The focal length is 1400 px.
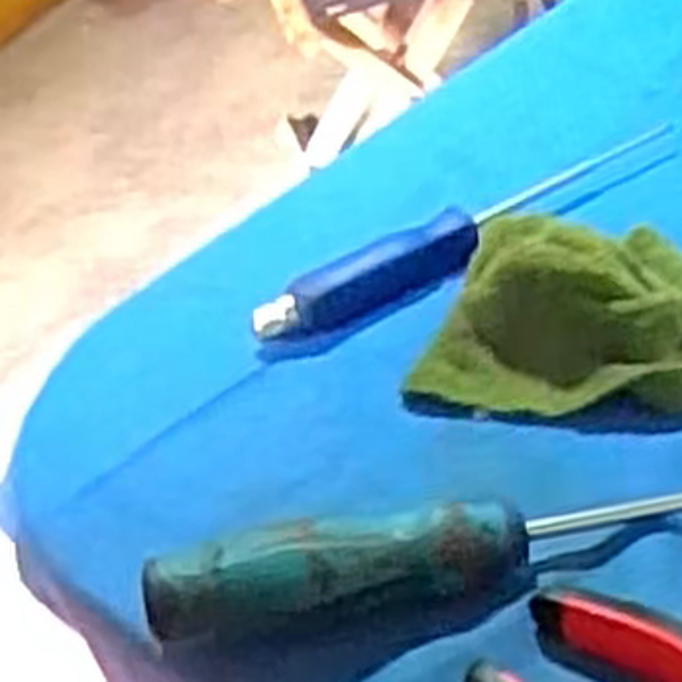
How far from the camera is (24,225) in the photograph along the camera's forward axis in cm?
186.8

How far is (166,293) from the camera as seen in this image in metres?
0.54

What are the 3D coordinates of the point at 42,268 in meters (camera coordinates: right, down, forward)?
(-0.354, -0.088, 1.715)

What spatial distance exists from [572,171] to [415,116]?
9.1cm

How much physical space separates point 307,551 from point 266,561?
0.039ft

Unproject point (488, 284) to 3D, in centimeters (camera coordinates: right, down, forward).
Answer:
(5.1, -2.0, 47.7)

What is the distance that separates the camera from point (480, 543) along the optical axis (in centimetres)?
40.0

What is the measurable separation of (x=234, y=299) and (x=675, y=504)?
188mm

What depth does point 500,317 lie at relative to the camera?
1.549ft

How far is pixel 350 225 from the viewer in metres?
0.54

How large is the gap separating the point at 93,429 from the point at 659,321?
19.6 cm

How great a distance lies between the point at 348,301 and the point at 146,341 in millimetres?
75

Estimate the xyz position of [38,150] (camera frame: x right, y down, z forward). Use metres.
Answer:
(-0.413, -0.264, 1.974)

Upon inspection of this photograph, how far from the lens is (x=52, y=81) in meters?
2.11

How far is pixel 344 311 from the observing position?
0.52m

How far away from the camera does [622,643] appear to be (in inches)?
14.70

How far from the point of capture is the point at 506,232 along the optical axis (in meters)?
0.49

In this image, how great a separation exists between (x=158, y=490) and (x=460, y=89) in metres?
0.26
